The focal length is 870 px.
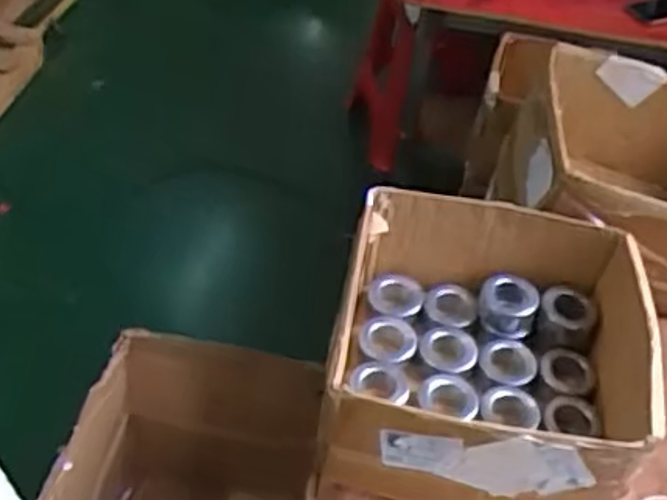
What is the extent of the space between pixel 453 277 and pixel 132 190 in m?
1.482

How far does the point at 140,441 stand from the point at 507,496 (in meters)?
0.593

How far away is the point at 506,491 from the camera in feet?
2.818

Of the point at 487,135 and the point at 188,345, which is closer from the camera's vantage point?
the point at 188,345

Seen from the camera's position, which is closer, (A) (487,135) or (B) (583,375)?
(B) (583,375)

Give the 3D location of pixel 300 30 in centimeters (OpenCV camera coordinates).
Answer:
(-10.9, -73.4, 290.6)

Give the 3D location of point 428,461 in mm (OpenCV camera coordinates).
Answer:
(94, 210, 857)

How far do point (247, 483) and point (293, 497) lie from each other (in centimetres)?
6.8

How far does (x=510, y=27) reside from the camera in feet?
5.252

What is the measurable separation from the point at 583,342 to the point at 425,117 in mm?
860

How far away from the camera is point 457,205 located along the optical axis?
103.2 cm

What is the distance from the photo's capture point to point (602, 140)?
4.349ft

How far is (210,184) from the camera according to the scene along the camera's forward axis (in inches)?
94.40

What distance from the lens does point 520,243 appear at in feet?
3.436

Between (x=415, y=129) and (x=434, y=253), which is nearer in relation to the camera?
(x=434, y=253)

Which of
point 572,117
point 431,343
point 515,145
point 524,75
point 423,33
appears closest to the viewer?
point 431,343

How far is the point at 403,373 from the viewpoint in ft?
3.320

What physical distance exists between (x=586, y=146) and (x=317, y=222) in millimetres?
1108

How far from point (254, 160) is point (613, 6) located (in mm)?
1068

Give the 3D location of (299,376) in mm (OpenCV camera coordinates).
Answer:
(-42, 156, 1064)

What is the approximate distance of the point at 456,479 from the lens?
0.865m

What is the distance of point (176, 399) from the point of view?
3.815 feet

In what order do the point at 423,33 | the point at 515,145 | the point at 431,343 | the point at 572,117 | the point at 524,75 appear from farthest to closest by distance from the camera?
1. the point at 423,33
2. the point at 524,75
3. the point at 572,117
4. the point at 515,145
5. the point at 431,343
